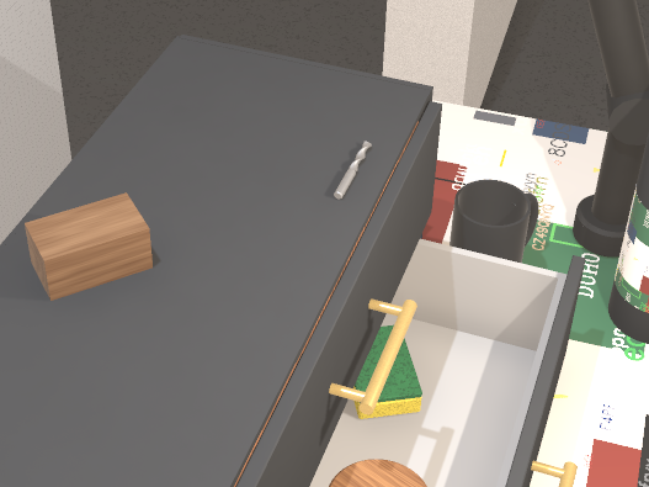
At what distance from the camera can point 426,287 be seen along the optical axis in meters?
1.189

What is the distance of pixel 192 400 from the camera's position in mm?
787

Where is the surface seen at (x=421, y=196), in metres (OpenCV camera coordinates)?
(0.085, -0.041, 1.070)

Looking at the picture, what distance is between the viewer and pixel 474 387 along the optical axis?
3.791 feet

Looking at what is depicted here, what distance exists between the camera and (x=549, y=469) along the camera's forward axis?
3.298 feet

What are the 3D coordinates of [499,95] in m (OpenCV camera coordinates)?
(0.385, -0.325, 2.685)

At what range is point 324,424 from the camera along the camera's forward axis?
0.900m

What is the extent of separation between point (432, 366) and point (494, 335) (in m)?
0.072

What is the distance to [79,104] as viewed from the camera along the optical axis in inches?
103.42

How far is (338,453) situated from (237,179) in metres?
0.283

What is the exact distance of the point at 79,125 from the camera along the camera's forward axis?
8.428 feet

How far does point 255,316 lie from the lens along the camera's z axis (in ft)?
2.775

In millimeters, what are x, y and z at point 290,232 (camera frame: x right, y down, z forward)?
(-26, -8, 913)

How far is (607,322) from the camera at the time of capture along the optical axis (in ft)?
4.063

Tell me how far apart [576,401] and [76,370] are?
53.8 cm
